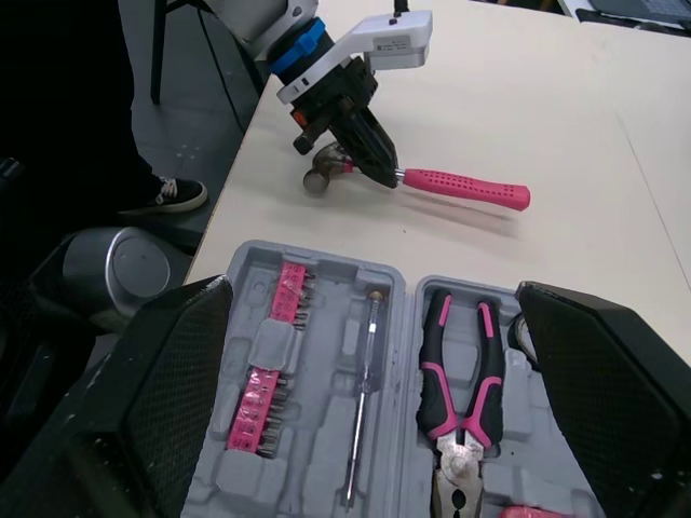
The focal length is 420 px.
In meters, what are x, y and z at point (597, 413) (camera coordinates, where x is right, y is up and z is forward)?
(0.042, -0.025, 0.070)

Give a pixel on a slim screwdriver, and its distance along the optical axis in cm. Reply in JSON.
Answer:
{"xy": [364, 394], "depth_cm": 24.6}

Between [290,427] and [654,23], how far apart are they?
801 mm

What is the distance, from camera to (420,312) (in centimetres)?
27.7

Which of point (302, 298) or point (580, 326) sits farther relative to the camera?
point (302, 298)

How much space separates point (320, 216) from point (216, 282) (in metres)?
0.255

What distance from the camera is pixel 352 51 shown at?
0.290m

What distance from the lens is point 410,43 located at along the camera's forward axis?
278 mm

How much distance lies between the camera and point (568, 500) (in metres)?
0.224

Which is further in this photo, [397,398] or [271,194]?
[271,194]

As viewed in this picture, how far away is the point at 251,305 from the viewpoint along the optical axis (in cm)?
28.4

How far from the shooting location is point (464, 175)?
38.9cm

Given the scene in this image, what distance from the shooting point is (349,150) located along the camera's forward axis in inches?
13.31

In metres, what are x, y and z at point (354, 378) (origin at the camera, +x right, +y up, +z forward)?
(0.005, -0.071, 0.260)

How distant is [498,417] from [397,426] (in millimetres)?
61

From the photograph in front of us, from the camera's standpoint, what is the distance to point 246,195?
349 mm

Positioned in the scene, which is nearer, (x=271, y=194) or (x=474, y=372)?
(x=474, y=372)

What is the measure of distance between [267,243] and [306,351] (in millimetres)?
80
